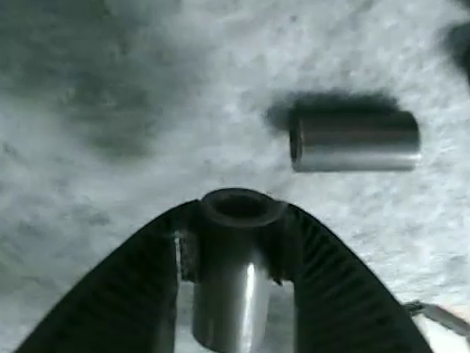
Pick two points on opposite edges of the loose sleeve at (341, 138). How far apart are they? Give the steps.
Physical size ≈ 3.5 cm
Edges: (290, 140), (420, 137)
Size in pixels = √((420 - 290)² + (140 - 137)²) = 130 px
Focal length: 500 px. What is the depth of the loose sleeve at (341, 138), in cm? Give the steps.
Distance from the camera = focal length · physical size / size in pixels = 500 · 3.5 / 130 = 13.5 cm
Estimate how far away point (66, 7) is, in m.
0.11
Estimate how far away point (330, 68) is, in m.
0.13
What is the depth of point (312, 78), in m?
0.13
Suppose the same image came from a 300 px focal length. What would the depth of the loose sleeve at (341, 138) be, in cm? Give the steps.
Distance from the camera = focal length · physical size / size in pixels = 300 · 3.5 / 130 = 8.1 cm
